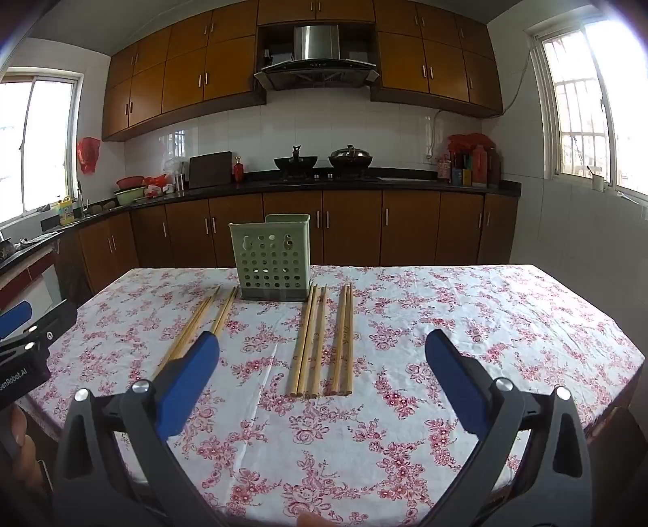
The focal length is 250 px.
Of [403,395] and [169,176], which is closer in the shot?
[403,395]

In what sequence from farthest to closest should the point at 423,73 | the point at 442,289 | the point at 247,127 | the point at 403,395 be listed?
the point at 247,127
the point at 423,73
the point at 442,289
the point at 403,395

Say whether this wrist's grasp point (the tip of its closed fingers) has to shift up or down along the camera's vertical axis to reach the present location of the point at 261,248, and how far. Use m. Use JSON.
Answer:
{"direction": "up", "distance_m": 0.064}

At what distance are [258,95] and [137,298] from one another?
1.766 meters

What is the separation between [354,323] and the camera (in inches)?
14.50

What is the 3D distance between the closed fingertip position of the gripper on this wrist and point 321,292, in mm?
332

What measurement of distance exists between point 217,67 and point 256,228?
180.7cm

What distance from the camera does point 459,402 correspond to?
7.2cm

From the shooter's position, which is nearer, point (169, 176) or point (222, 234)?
point (222, 234)

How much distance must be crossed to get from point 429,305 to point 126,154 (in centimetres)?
294.0

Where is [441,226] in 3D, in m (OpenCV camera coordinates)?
(0.808, -0.260, 1.553)

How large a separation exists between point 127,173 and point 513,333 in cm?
305.2

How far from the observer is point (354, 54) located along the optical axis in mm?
1572

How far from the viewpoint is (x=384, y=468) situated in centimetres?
15.7

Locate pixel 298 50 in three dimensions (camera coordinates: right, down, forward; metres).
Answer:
(-0.180, -1.578, 1.327)

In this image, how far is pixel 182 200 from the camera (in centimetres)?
147.2

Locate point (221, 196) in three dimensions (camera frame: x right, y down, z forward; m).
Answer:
(-0.657, -0.444, 1.474)

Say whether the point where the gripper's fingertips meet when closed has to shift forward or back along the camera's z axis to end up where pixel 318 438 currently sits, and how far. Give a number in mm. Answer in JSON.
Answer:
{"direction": "forward", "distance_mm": 61}

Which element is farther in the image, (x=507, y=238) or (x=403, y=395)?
(x=507, y=238)

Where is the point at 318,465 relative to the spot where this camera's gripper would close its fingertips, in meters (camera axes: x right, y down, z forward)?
(-0.005, 0.136, 0.034)

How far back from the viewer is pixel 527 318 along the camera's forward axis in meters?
0.330

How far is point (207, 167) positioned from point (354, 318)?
6.663 feet

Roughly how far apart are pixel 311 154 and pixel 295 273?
5.735 ft

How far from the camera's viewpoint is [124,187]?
1.644 m

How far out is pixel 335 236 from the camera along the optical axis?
1.584m

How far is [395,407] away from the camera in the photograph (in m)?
0.220

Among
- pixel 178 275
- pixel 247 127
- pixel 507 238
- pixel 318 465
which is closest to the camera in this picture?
pixel 318 465
